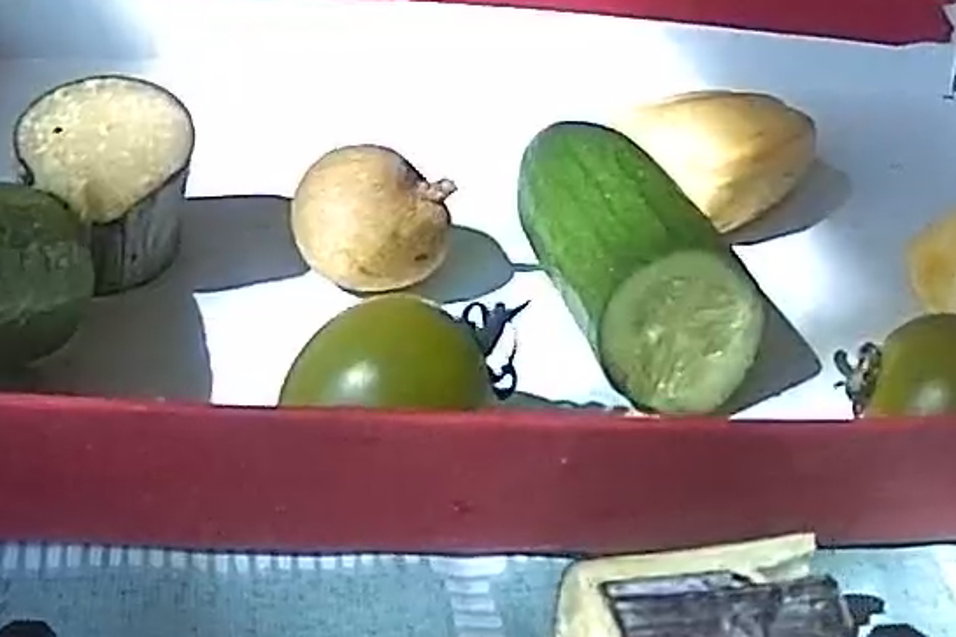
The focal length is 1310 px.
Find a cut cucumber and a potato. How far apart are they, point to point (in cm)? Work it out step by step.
Cut cucumber: pixel (642, 267), depth ≈ 23.3 cm
Potato: pixel (720, 157), depth ≈ 28.6 cm
Offset in the image plane ≈ 3.6 cm
Depth offset = 28.6 - 23.3 = 5.3 cm
Distance = sqrt(offset in the image plane^2 + depth offset^2) = sqrt(3.6^2 + 5.3^2) = 6.4 cm
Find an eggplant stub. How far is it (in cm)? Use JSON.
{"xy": [106, 153], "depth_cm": 23.9}
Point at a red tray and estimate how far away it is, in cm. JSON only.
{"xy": [434, 462], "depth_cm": 19.3}
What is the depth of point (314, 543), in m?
0.20
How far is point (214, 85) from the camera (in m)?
0.33
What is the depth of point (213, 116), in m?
0.31
